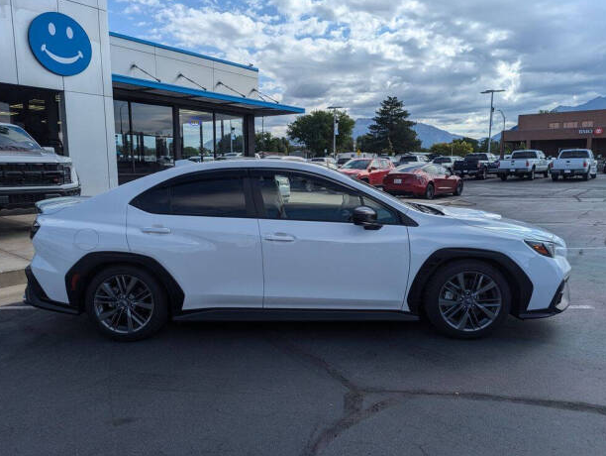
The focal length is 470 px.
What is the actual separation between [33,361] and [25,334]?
0.71 m

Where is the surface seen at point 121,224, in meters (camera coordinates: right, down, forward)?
(-1.57, -0.03, 4.05)

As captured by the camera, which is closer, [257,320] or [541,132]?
[257,320]

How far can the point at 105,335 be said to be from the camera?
4.17m

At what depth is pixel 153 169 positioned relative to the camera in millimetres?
20342

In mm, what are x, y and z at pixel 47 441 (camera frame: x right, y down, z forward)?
(-1481, 1234, 2707)

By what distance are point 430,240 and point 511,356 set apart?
114cm

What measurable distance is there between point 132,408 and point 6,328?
228 cm

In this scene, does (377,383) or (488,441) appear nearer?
(488,441)

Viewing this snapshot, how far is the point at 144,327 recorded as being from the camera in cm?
412

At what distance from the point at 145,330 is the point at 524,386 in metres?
3.07

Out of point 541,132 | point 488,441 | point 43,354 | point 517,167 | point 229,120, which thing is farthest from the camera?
point 541,132

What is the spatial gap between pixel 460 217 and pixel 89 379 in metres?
3.35

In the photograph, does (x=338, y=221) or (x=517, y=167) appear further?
(x=517, y=167)

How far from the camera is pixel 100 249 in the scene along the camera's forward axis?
4.00m

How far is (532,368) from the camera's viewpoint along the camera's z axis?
3608 millimetres

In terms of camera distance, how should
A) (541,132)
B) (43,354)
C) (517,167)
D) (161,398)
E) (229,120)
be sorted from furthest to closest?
(541,132) > (517,167) > (229,120) > (43,354) > (161,398)

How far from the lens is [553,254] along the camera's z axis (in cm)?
410

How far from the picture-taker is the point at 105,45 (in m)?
14.2

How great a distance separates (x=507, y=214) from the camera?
44.0 feet

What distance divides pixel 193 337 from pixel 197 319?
337 millimetres

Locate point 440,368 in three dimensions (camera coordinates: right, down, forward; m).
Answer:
(1.05, 1.08, 3.61)

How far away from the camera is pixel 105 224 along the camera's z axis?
406 cm
